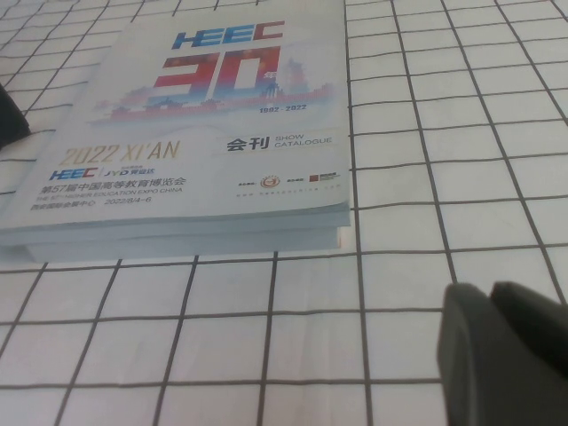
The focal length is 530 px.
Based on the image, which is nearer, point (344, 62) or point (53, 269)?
point (53, 269)

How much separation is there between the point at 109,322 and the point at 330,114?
210 mm

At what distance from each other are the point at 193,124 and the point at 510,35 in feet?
0.92

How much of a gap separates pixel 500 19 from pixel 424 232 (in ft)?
0.90

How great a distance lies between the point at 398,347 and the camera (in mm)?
269

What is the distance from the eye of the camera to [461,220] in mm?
318

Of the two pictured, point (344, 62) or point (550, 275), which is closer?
point (550, 275)

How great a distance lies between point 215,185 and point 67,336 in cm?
13.2

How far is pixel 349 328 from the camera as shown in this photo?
28.7 cm

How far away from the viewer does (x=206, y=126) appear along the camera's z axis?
16.37 inches

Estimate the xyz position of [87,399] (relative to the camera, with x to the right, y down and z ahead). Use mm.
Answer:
(-105, 100, 299)

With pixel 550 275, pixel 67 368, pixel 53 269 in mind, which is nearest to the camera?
pixel 550 275

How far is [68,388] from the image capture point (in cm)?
30.7

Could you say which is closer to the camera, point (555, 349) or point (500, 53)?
point (555, 349)

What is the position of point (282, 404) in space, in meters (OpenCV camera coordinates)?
(0.003, 0.092, 0.268)

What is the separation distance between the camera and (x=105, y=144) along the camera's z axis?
426 mm

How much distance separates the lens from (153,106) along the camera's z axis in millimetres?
455

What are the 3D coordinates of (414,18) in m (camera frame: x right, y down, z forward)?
(0.133, -0.195, 0.524)

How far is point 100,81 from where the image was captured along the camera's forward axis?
1.669 ft

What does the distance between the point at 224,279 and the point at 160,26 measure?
35.7cm

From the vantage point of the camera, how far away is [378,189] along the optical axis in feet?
1.18

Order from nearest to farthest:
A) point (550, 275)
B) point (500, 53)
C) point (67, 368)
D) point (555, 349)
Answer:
point (555, 349), point (550, 275), point (67, 368), point (500, 53)

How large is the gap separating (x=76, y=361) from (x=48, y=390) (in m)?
0.02
